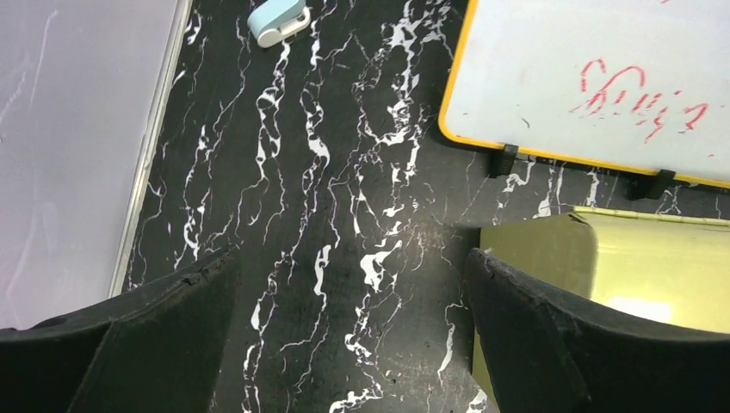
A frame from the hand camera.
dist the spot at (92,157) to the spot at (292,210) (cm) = 20
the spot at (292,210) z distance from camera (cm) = 39
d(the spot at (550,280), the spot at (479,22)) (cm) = 20
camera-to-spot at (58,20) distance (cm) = 31
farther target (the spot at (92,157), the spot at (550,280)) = spot at (92,157)
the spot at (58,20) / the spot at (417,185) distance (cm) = 35
